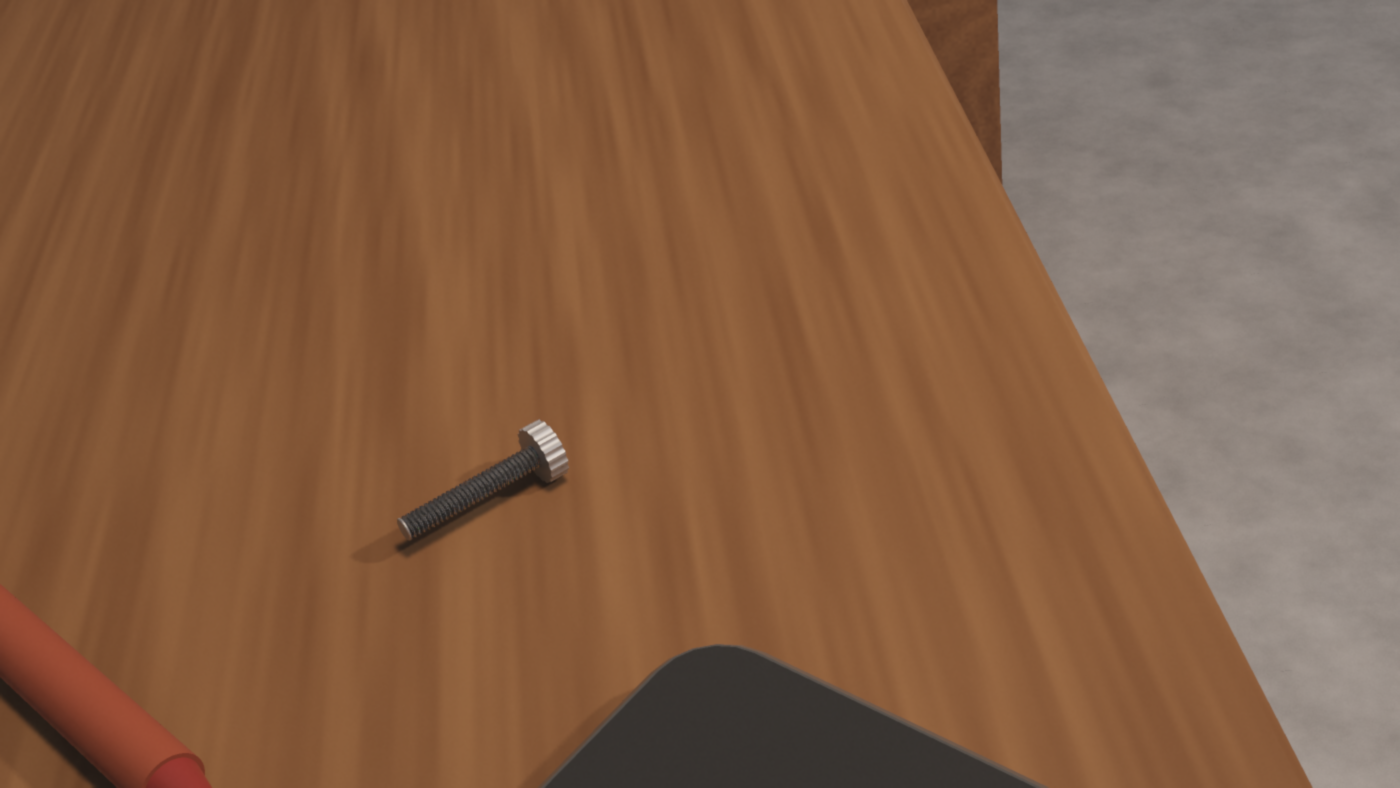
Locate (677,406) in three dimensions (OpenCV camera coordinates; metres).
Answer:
(-0.004, 0.002, 0.279)

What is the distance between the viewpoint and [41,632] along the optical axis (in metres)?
0.24

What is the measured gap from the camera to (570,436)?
0.908 feet

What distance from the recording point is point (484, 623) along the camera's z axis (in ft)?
0.80

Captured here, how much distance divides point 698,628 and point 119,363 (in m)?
0.14

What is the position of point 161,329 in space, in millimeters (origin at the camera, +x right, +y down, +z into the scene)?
(-101, -12, 319)

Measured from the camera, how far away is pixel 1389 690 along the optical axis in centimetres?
113.4

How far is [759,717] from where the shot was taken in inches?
8.40

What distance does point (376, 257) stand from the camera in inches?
12.94

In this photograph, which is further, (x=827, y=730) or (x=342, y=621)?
(x=342, y=621)

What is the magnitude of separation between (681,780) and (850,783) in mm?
21

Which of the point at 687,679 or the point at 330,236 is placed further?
the point at 330,236

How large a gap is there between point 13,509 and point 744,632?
12.9 cm

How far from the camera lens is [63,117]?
39.7 cm

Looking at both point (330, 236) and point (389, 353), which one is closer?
point (389, 353)

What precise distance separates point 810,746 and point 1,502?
152mm

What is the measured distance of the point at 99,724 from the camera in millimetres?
226
